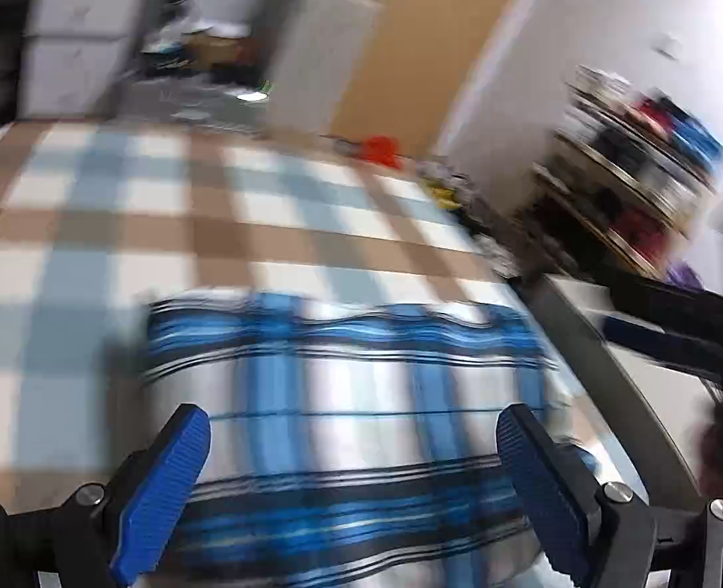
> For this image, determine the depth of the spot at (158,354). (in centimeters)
20 centimeters
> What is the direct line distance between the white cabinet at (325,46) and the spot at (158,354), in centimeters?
131 centimeters
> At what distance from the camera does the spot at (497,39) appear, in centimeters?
185 centimeters
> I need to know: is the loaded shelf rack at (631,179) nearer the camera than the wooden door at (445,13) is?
yes
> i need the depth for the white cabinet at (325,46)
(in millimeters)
1196 millimeters
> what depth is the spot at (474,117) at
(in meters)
2.12 meters
